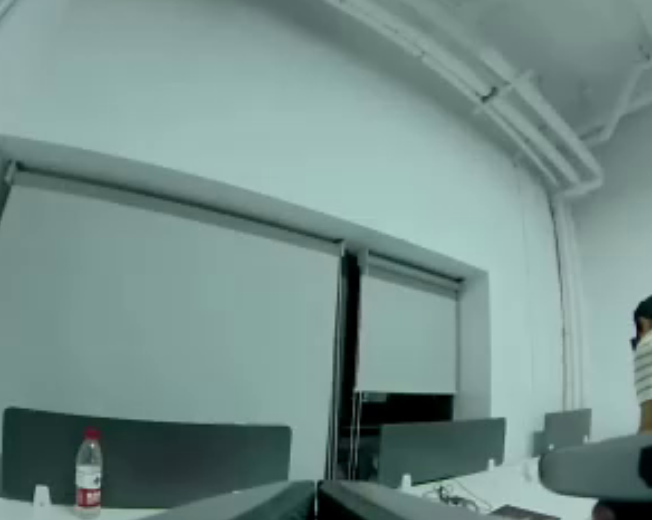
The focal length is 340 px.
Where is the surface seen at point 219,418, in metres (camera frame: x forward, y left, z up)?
(0.961, 0.340, -0.501)

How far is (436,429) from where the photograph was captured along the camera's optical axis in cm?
113.5

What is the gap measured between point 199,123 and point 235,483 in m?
1.153

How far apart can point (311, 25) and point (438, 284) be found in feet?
4.876

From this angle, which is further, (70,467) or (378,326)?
(378,326)

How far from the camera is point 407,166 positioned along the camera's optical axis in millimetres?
1618

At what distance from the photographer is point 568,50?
205.3cm

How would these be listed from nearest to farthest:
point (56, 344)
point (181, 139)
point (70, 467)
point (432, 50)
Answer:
point (70, 467), point (56, 344), point (181, 139), point (432, 50)

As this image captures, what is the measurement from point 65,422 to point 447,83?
2.428 meters

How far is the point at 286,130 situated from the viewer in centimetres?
129.1

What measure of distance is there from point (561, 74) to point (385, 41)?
1571 millimetres

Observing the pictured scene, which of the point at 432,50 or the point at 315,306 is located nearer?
the point at 315,306

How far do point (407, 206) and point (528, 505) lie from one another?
4.223ft

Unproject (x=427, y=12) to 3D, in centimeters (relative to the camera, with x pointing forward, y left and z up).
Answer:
(160.8, -54.1, 133.6)

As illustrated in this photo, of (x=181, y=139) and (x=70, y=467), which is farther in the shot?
(x=181, y=139)

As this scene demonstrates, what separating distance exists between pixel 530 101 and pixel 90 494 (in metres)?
2.837

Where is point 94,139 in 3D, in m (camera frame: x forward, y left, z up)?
(0.897, 0.697, 0.392)

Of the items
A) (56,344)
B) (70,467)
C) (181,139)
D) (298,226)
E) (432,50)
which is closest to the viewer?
(70,467)

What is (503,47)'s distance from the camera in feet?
7.034

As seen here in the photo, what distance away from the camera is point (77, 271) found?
0.869 m

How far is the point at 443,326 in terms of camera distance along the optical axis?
1691 millimetres

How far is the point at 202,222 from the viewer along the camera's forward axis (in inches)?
44.59

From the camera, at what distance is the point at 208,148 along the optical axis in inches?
43.08
